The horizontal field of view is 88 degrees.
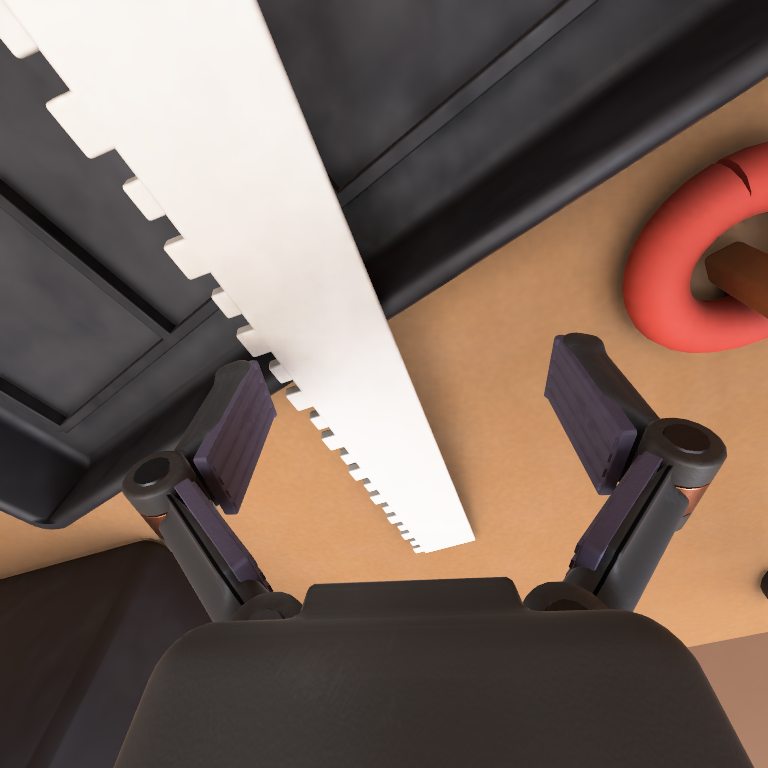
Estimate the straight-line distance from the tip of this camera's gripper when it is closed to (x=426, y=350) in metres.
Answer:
0.089

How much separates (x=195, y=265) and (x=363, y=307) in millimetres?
54

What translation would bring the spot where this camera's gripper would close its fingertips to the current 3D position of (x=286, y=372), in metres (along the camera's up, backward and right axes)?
(0.002, -0.020, -0.046)

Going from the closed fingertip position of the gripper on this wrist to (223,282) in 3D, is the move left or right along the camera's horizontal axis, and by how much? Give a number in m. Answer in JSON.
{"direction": "left", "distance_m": 0.057}

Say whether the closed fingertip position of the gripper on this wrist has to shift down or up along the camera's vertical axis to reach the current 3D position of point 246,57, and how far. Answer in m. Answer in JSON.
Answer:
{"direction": "up", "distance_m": 0.068}

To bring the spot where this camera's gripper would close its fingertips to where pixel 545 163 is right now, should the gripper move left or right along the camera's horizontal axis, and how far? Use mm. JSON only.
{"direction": "right", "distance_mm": 48}

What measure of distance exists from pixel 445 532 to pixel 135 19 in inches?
12.40

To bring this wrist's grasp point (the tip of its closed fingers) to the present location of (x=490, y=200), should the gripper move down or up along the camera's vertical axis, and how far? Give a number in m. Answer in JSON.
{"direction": "up", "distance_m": 0.063}

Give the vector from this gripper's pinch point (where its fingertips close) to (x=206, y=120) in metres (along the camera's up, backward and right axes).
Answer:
(0.059, 0.044, -0.049)

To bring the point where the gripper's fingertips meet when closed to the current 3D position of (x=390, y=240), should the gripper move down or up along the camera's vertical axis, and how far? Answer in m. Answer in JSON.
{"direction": "up", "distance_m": 0.061}

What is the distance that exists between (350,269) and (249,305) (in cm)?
3.6

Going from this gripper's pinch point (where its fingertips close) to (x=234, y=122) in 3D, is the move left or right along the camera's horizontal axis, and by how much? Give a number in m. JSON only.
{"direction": "left", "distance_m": 0.043}

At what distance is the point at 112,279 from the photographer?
0.602 feet

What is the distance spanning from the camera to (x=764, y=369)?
227mm

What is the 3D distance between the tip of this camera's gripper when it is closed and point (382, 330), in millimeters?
22

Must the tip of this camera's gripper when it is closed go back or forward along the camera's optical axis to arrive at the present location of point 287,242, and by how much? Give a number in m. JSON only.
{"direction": "back", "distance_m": 0.019}

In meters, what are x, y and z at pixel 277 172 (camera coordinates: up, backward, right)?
(0.055, -0.103, -0.028)

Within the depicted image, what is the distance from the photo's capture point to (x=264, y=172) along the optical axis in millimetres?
102

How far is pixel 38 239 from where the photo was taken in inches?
7.03

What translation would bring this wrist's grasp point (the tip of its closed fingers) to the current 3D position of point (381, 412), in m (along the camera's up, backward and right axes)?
(-0.016, -0.048, -0.008)
